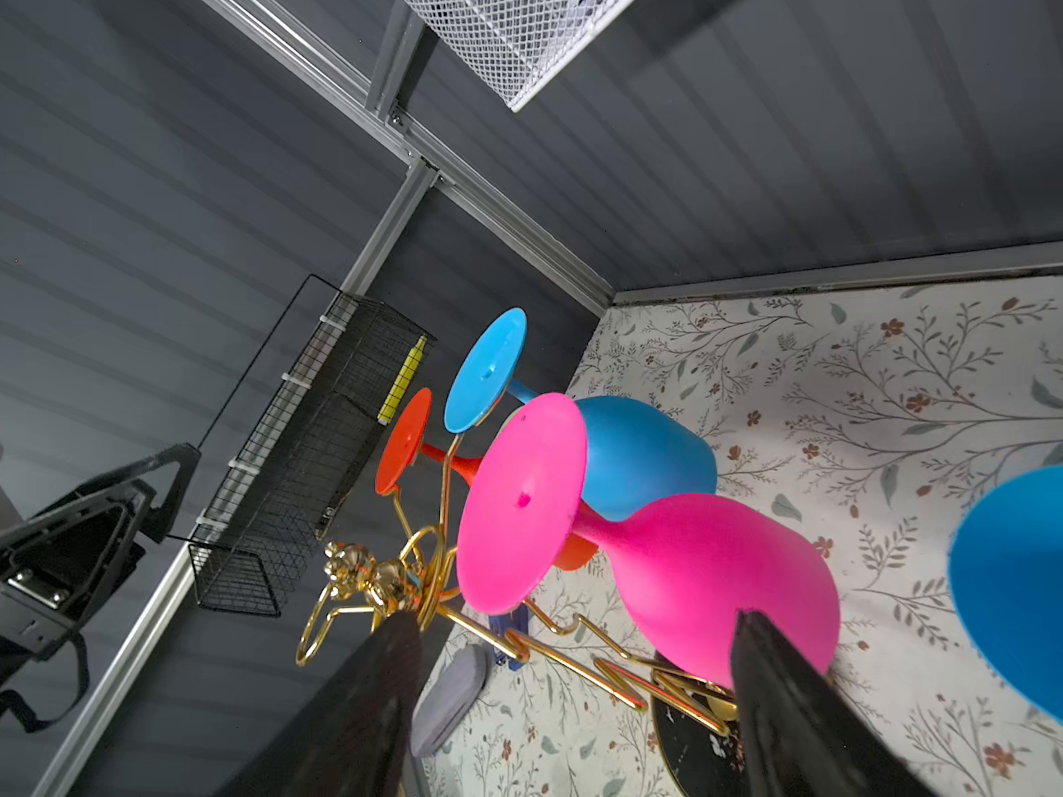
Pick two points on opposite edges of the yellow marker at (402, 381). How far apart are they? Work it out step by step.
True span ≈ 12.0 cm
Edge pixels: (381, 424), (425, 336)
Span in pixels = √((425 - 381)² + (424 - 336)²) = 98 px
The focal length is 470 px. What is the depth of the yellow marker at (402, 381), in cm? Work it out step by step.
Depth = focal length × true span / span in pixels = 470 × 12.0 / 98 = 57.6 cm
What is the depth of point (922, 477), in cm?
34.6
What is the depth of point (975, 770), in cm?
26.2
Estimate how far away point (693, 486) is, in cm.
27.9
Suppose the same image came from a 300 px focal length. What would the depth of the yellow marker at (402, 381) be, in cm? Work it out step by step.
Depth = focal length × true span / span in pixels = 300 × 12.0 / 98 = 36.7 cm
